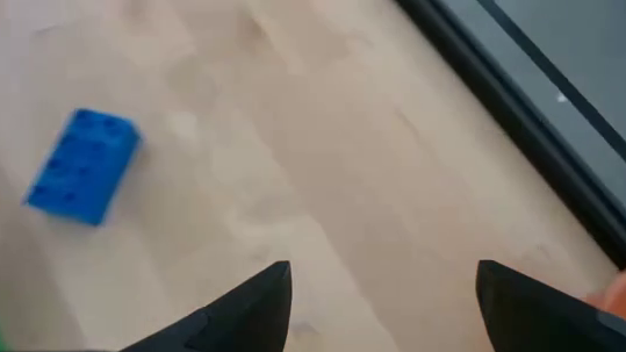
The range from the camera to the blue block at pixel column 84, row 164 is 0.20 metres.
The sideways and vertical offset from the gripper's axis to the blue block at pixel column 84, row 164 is 0.15 metres to the left and 0.01 metres up.
